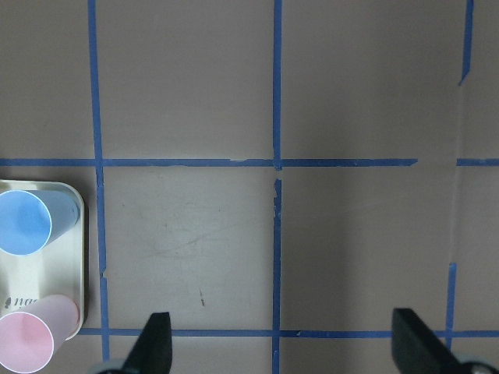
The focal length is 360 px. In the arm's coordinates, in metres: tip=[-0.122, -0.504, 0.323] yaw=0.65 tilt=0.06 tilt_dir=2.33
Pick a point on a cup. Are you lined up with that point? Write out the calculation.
Cup: at (35, 217)
Going straight down, the gripper lands at: (264, 216)
Gap right in the picture ~ -0.293 m
Gap up in the picture ~ 0.010 m
Picture right, in the arm's axes = (cos(yaw), sin(yaw)) = (cos(0.65), sin(0.65)) = (0.796, 0.605)
Picture up, in the arm's axes = (-sin(yaw), cos(yaw)) = (-0.605, 0.796)
Move = gap right * picture right + gap up * picture up = -0.293 * (0.796, 0.605) + 0.010 * (-0.605, 0.796) = (-0.239, -0.169) m
Target = tip + move = (-0.122, -0.504) + (-0.239, -0.169) = (-0.361, -0.673) m
Length of the move = sqrt((-0.239)**2 + (-0.169)**2) = 0.293 m
Lined up (within 0.02 m)? 0.293 >= 0.02, so no
